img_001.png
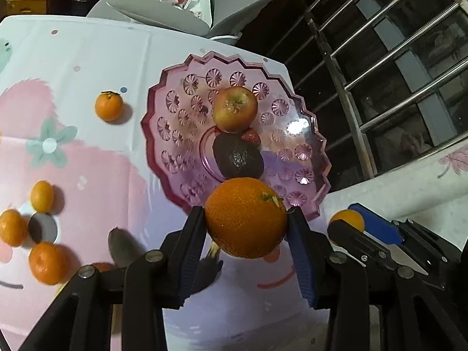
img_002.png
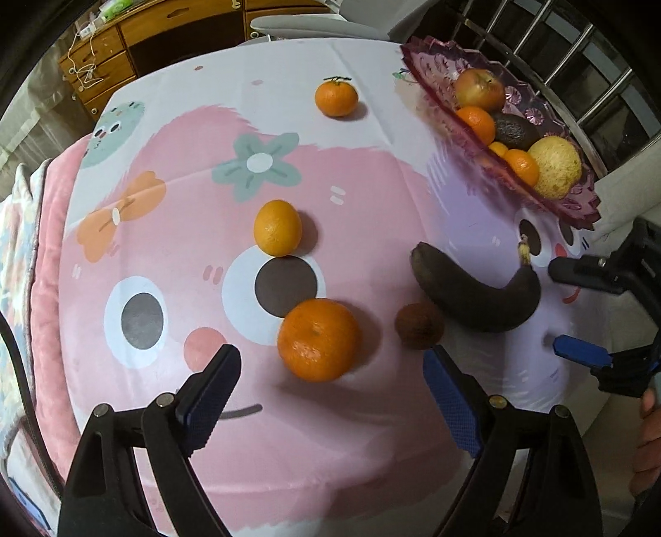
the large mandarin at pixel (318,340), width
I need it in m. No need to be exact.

0.05 meters

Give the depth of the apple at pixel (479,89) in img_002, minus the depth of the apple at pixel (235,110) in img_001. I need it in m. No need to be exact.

-0.13 meters

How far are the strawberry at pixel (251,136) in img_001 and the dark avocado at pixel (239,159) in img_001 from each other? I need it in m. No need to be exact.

0.06 meters

